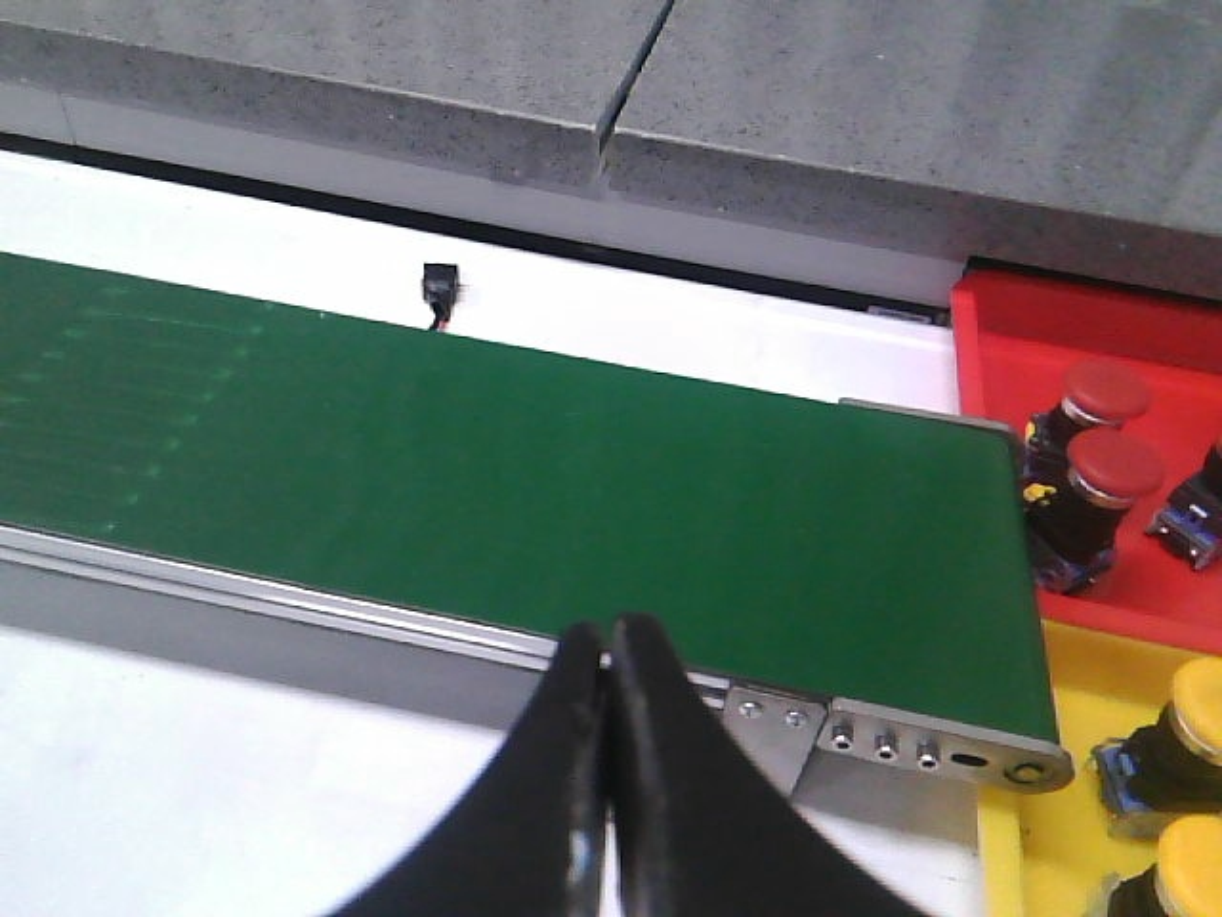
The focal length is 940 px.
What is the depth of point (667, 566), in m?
0.351
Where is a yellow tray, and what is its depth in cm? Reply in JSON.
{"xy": [1051, 851], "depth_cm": 35.3}
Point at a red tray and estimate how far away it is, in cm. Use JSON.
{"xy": [1020, 325], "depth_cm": 56.7}
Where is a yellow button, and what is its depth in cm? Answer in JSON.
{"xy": [1198, 679], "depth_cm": 32.2}
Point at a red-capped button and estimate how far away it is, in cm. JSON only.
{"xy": [1110, 459], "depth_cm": 39.3}
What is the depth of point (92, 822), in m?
0.341
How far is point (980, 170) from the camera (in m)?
0.529
